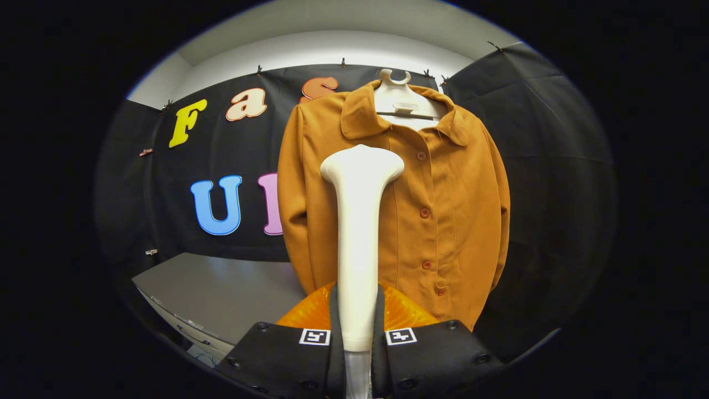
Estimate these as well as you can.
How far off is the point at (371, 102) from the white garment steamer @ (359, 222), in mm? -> 228 mm
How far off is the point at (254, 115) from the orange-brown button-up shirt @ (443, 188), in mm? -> 911 mm
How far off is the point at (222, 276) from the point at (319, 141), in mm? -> 396 mm
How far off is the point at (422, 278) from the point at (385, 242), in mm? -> 96 mm
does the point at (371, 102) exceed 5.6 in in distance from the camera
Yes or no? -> yes
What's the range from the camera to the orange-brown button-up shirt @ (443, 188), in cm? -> 26.8 cm
